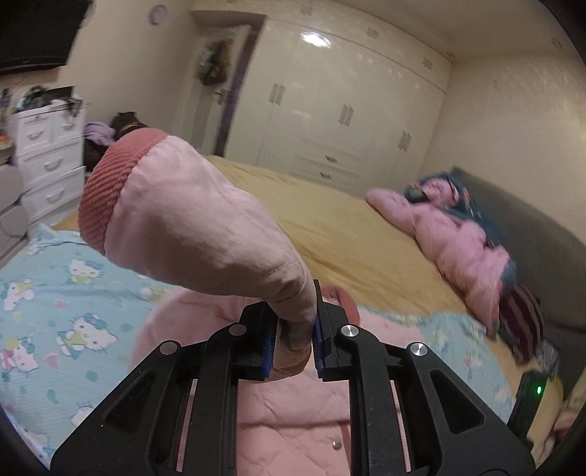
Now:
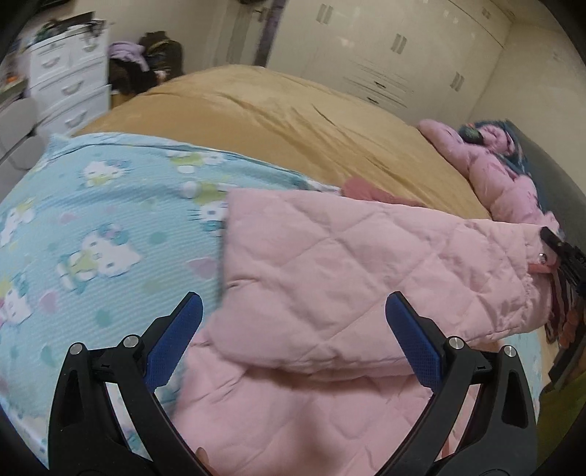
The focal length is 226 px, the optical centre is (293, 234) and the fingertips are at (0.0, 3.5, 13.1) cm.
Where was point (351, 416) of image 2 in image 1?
[255, 449]
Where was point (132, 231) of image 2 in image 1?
[108, 321]
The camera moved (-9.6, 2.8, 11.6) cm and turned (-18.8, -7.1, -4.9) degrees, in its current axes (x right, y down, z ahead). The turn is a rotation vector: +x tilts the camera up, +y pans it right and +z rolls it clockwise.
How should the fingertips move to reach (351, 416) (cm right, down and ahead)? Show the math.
Match in image 1: (255, 449)
Lens distortion: too large to triangulate
Estimated depth ≈ 15.1 cm
Right of the camera ≈ 5.3 cm
Down from the camera ≈ 16.7 cm
Offset = (right, down, depth) - fingertips = (5.3, 16.7, 15.1) - (0.0, 3.5, 13.1) = (5.3, 13.2, 2.0) cm
Between the fingers? no
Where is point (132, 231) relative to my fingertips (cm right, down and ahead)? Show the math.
Match in image 1: (108, 321)
Lens distortion: too large to triangulate
Estimated depth ≈ 22.9 cm
Right of the camera ≈ -19.9 cm
Down from the camera ≈ -0.3 cm
Offset = (right, down, depth) - fingertips = (-19.9, -0.3, 22.9) - (0.0, 3.5, 13.1) = (-19.9, -3.8, 9.8) cm
Between the fingers? no
